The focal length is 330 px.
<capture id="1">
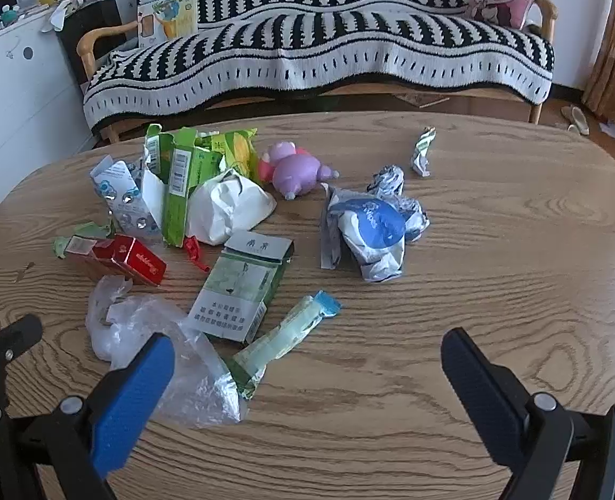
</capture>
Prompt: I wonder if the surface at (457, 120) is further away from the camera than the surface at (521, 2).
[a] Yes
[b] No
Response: b

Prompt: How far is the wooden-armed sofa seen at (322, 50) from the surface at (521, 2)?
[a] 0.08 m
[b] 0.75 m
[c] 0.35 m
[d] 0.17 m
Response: b

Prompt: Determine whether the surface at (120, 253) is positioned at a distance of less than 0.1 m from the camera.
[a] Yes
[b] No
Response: b

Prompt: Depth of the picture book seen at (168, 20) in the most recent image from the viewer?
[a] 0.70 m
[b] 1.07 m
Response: b

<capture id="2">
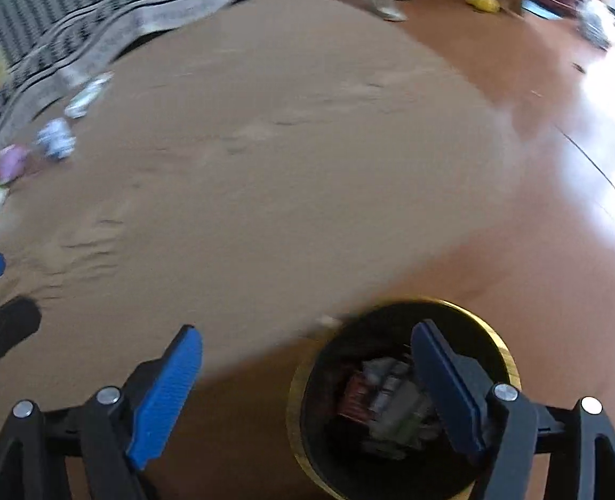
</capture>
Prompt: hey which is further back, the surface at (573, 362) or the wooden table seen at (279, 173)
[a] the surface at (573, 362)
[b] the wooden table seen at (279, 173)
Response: a

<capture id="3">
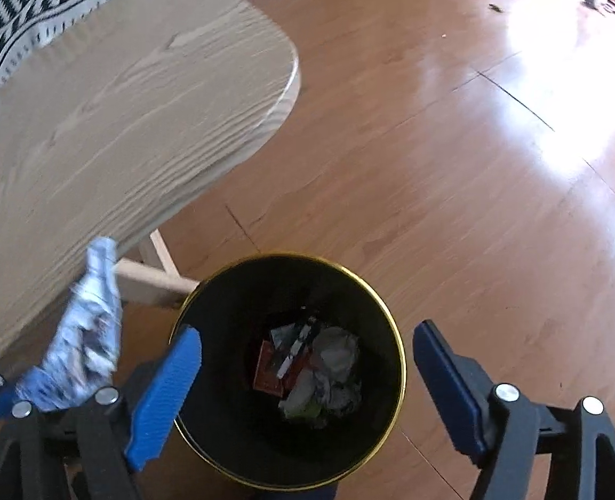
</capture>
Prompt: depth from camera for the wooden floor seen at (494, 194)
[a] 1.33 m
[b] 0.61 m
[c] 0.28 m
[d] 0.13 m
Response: b

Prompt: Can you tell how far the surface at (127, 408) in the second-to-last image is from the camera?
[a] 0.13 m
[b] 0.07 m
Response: b

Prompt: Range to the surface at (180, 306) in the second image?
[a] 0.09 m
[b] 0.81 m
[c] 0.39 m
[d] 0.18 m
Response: d

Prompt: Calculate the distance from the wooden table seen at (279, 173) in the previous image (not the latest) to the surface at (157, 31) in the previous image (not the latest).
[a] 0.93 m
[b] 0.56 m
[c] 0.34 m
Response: a

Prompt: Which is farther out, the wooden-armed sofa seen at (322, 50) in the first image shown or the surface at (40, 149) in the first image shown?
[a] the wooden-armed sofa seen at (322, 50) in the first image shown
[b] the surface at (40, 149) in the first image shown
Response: b

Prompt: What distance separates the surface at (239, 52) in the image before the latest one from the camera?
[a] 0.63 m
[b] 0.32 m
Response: b

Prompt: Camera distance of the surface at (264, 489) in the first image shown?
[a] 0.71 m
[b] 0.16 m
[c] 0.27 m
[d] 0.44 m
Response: b

